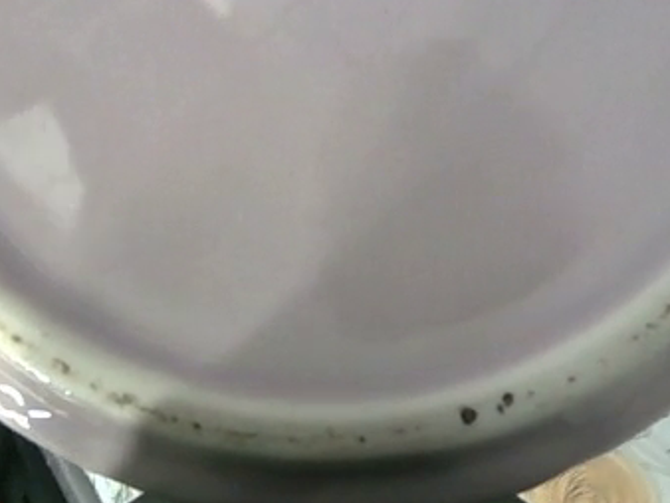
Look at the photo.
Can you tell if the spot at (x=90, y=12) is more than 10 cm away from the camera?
No.
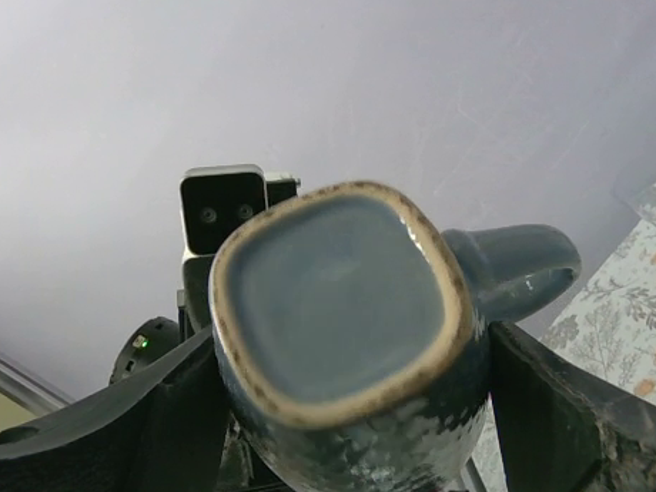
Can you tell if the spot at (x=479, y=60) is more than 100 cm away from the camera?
No.
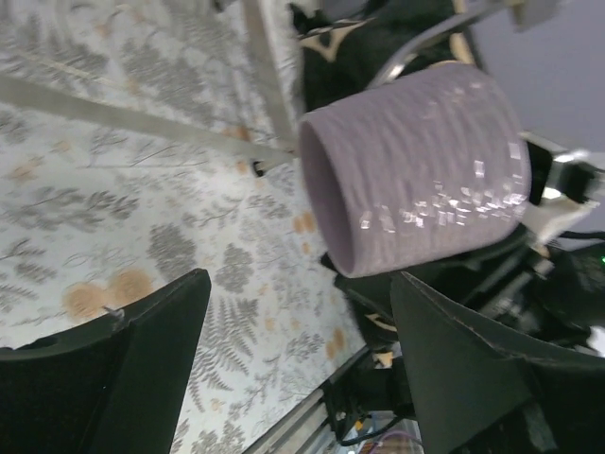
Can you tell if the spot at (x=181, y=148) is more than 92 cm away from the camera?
No.
